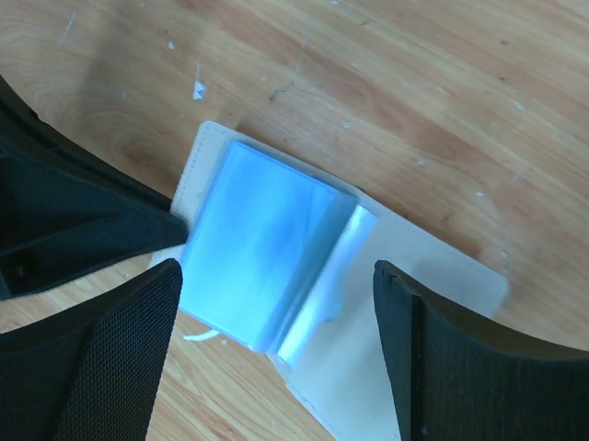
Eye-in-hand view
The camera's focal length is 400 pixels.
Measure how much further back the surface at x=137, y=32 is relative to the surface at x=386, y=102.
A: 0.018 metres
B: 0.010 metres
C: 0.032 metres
C
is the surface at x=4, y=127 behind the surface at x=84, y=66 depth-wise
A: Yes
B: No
B
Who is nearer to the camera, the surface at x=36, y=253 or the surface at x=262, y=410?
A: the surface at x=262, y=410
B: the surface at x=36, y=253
B
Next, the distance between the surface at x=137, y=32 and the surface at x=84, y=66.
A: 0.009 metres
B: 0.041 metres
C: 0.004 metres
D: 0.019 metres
B
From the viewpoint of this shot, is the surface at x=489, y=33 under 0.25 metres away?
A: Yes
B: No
A
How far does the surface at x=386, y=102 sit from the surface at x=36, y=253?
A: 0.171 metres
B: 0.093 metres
A
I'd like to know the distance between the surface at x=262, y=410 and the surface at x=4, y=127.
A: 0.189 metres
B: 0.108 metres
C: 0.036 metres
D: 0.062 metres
A
